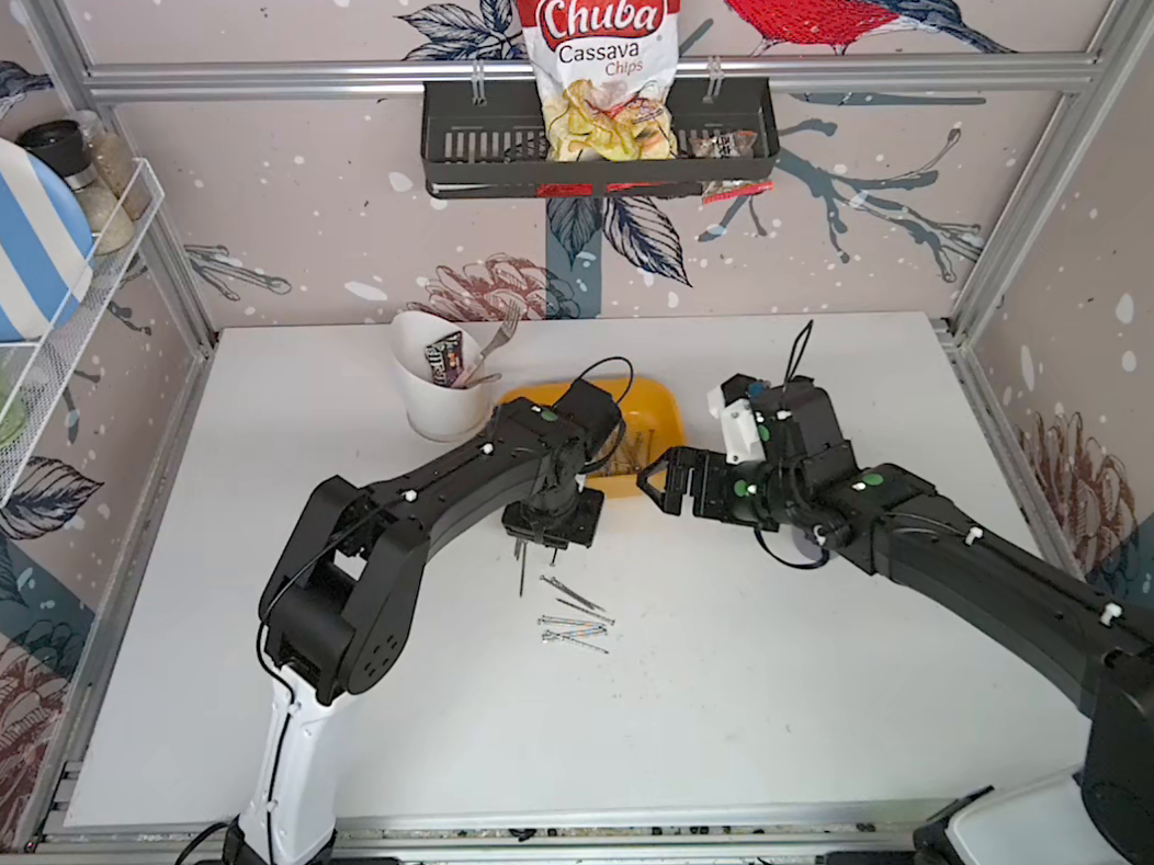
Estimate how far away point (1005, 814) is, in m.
0.586
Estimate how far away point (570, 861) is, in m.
0.784
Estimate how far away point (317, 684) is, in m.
0.556
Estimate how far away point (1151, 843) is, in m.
0.443
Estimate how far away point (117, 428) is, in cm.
116.4
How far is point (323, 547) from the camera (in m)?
0.552
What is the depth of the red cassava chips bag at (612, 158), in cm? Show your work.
True size ≈ 14.6 cm
Edge pixels: (547, 160), (677, 157)
Size in pixels = √((677 − 547)² + (160 − 157)²) = 130 px
Focal length ≈ 800 px
Distance from the camera = focal length × true size / size in pixels = 800 × 14.6 / 130 = 89.8 cm
